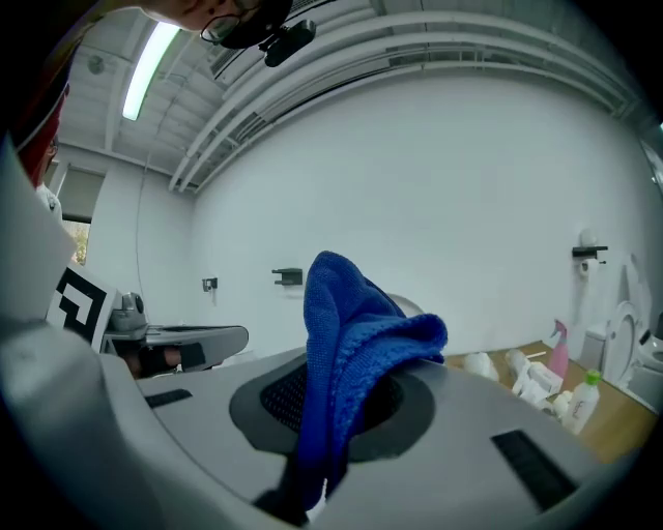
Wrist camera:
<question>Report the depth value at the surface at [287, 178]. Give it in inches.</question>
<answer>That's 45.4 in.</answer>
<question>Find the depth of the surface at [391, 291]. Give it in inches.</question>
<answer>The surface at [391, 291] sits about 30.1 in away.</answer>
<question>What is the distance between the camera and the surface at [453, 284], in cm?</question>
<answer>That's 63.9 cm.</answer>
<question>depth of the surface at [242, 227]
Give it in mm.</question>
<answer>Looks like 1366 mm.</answer>
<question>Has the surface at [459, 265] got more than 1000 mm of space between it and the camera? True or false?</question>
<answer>False</answer>
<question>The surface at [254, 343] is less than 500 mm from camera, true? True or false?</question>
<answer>False</answer>
